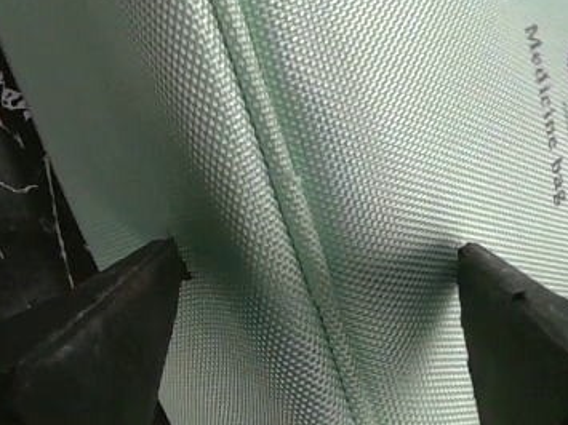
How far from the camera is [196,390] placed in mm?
175

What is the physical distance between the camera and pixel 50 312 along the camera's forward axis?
3.97 inches

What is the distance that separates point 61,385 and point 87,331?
1.1 cm

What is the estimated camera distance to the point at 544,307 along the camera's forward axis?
3.91 inches

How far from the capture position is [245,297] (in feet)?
0.447

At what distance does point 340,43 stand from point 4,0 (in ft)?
0.278

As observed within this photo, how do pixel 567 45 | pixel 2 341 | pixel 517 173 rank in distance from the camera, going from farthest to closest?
pixel 567 45 > pixel 517 173 > pixel 2 341

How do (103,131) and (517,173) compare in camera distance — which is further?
(517,173)

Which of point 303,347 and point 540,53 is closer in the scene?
point 303,347

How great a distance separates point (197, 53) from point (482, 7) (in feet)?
0.271

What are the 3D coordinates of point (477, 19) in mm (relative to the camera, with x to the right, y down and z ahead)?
(50, -50, 155)

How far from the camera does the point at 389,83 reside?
0.436ft

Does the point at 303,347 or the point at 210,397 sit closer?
the point at 303,347

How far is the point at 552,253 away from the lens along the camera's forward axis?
184 mm

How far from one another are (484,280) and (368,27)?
0.057 m

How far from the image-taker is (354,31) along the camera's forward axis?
0.126m

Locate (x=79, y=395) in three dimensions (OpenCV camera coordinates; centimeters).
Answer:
(-2.9, 2.6, 9.2)

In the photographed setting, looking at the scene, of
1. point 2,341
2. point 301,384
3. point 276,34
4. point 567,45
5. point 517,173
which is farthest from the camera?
point 567,45

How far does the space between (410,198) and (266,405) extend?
0.060 metres

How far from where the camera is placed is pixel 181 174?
0.426 feet

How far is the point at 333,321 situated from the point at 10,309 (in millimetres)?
96

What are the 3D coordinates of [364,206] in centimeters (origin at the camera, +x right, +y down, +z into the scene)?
(1.7, -0.1, 13.1)

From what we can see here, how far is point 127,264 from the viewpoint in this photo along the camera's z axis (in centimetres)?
12.6
